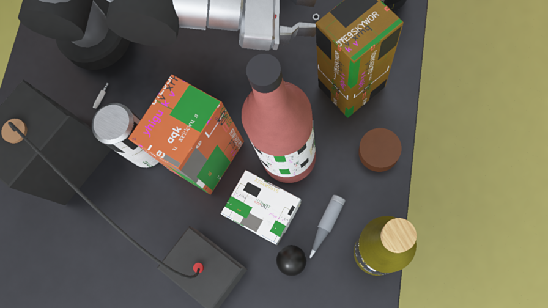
If you measured straight from the spot at x=131, y=32 to the ball @ x=291, y=260 with a ruler, what would you get? [inches]
13.6

what is distance of the spot at x=131, y=32 to the camera
[inches]
24.3

Need to know if the box @ x=356, y=51 is further from the camera than the ball @ x=291, y=260.
no

distance from camera to the spot at x=370, y=274? [inches]
26.2

Seen from the camera, which is farther off, the spot at x=156, y=162 or the spot at x=411, y=285?
spot at x=411, y=285

Please give distance of the spot at x=256, y=279 from the spot at x=156, y=162. [inches]
8.6

Give the depth of the cylinder @ x=380, y=150 relative to the camera. [inches]
27.4

